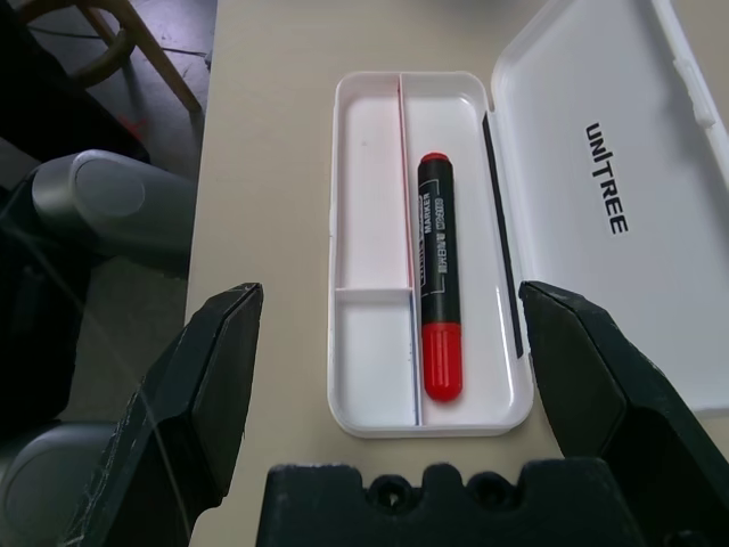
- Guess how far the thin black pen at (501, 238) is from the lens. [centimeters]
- Roughly 22.1 cm from the viewpoint.
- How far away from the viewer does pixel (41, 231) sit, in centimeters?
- Approximately 36.5 cm.
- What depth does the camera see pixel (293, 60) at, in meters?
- Around 0.277 m.
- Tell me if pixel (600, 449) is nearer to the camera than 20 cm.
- Yes.
